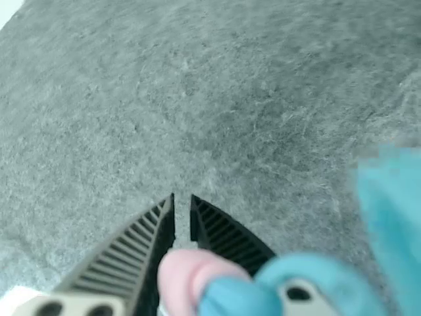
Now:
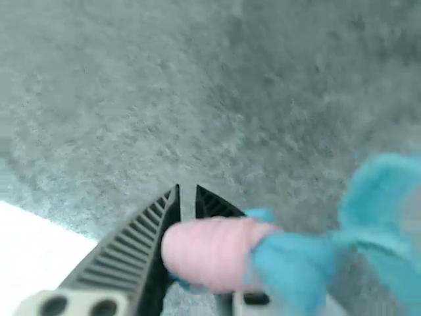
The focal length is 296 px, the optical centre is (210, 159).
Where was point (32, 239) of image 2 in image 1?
hidden
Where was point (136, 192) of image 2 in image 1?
hidden
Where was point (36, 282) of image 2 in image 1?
out of view
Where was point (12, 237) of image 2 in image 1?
hidden
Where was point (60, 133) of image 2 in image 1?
[65, 199]
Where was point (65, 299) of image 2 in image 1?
on the gripper
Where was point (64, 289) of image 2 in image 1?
on the gripper
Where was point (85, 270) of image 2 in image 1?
on the gripper
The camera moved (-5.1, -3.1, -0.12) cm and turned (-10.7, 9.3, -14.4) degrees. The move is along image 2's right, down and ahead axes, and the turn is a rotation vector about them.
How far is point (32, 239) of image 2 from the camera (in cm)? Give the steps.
Match in image 1: hidden, so can't triangulate
Depth ~ 26.9 cm
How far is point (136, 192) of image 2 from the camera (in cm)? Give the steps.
Match in image 1: hidden, so can't triangulate
Depth ~ 25.1 cm
